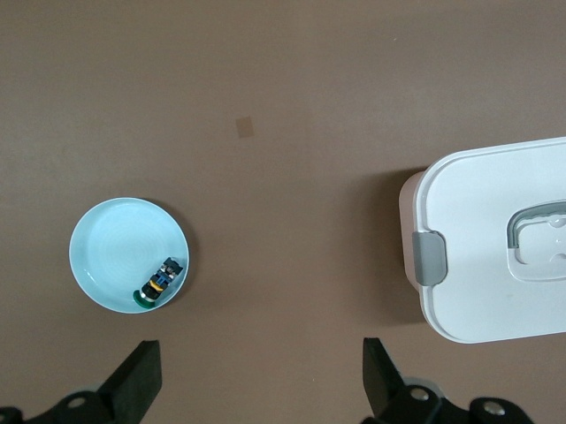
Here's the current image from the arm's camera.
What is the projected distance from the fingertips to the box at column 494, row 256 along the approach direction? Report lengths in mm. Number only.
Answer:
238
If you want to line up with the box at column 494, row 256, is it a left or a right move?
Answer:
right
